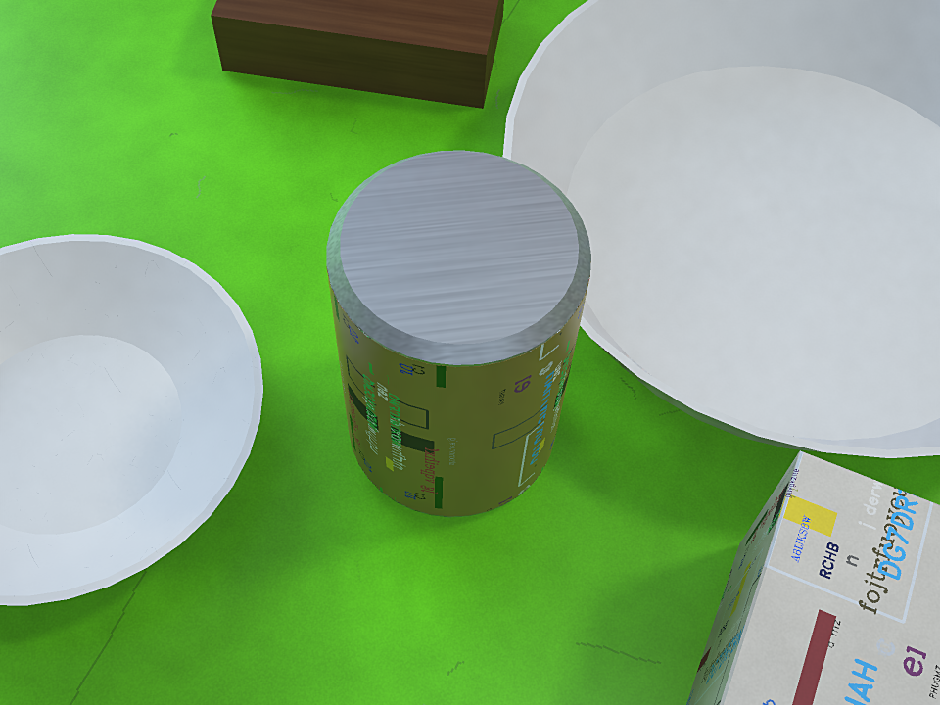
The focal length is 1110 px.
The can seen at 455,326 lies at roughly 29 centimeters from the camera.
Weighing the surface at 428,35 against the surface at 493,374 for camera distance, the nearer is the surface at 493,374.
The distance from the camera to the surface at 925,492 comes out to 39 centimeters.
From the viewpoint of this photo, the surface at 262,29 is 46 centimeters away.
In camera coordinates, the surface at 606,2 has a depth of 46 centimeters.
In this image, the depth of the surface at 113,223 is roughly 44 centimeters.
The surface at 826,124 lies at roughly 48 centimeters from the camera.
